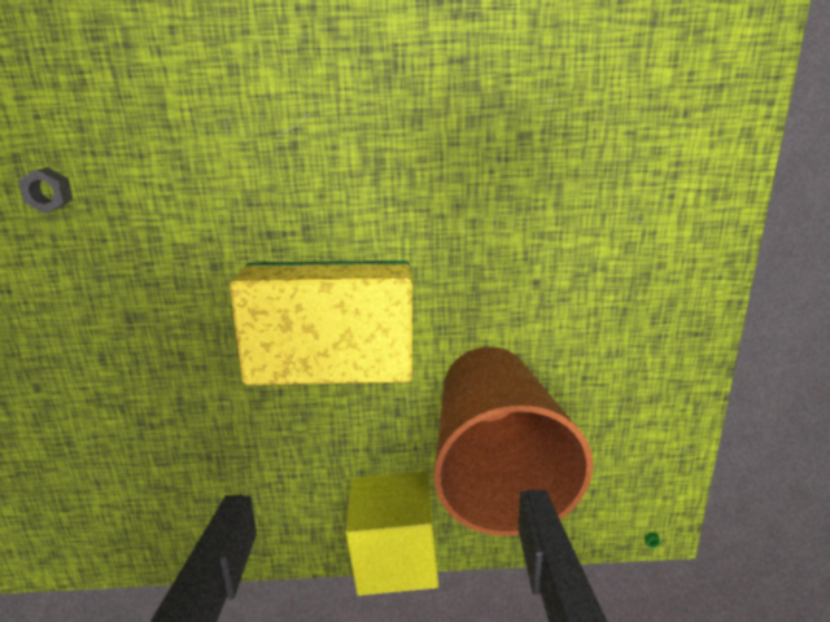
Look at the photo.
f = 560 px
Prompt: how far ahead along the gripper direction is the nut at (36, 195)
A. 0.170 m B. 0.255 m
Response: A

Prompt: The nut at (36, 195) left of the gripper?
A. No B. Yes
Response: B

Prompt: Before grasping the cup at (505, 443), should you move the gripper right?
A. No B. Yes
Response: B

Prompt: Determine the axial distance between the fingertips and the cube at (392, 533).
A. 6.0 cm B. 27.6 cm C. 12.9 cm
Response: C

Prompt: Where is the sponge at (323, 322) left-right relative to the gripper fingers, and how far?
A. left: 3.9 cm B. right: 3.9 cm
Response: A

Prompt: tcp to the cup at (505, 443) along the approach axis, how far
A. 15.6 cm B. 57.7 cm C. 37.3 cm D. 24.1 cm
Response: A

